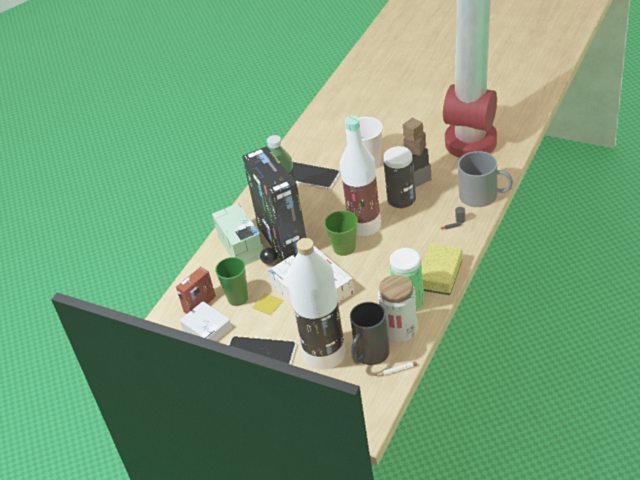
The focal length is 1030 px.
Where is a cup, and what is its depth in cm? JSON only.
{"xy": [342, 232], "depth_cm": 223.4}
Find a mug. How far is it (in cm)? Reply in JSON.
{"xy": [479, 179], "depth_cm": 229.8}
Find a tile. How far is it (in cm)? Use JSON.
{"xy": [267, 304], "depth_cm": 221.1}
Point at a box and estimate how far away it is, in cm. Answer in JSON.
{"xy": [206, 322], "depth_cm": 215.8}
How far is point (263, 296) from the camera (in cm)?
223.0
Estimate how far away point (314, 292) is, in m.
1.911
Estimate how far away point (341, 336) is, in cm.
204.1
